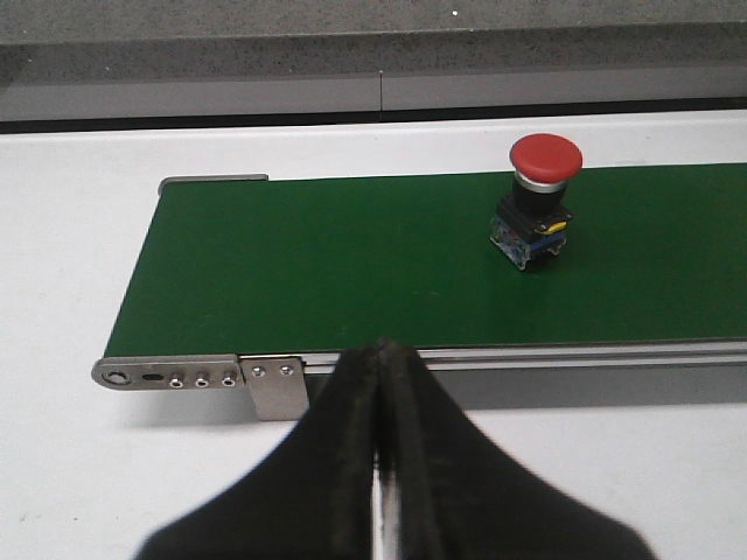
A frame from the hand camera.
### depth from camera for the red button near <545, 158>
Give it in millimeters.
Looks like 297 mm.

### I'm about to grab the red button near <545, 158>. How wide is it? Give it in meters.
Close to 0.036 m.

